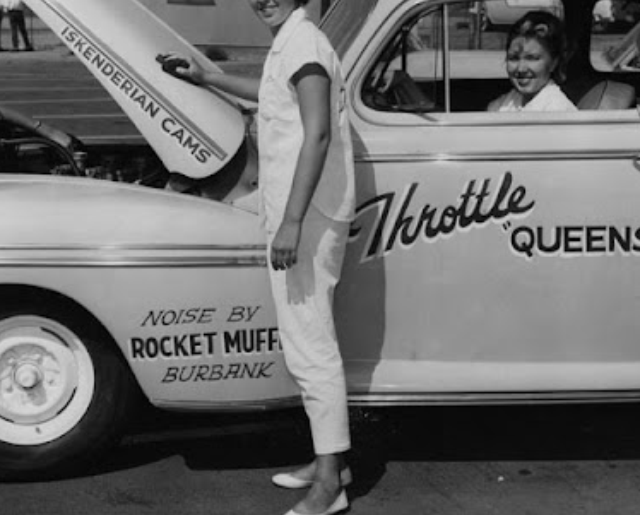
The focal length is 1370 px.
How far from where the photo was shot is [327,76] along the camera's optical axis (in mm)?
4262

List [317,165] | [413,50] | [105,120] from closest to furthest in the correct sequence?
1. [317,165]
2. [413,50]
3. [105,120]

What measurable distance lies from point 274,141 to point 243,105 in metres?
1.20

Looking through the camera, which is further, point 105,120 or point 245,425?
point 105,120

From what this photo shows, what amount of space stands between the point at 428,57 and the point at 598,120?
2.47 feet

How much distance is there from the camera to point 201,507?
186 inches

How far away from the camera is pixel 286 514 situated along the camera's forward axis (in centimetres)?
458

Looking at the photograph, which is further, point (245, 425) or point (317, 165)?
point (245, 425)

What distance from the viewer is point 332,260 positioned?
14.6 ft

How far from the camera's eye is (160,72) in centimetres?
529

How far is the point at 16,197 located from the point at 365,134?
4.05ft

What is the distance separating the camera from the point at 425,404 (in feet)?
15.9

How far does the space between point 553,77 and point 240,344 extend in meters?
1.58

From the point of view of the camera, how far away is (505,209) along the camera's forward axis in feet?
15.5

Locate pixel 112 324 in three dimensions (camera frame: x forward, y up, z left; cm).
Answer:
(465, -23, 71)

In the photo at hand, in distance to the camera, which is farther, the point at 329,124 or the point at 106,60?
the point at 106,60

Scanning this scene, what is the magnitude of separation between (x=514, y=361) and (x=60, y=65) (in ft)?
69.6

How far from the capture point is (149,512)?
4.66 m

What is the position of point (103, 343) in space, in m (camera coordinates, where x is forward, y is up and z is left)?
(4.77, -0.30, 0.76)

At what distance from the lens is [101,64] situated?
209 inches

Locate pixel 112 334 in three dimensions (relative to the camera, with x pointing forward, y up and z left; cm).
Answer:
(467, -26, 71)

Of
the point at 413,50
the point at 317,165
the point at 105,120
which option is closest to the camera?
the point at 317,165

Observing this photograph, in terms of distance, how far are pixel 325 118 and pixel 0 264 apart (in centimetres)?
123
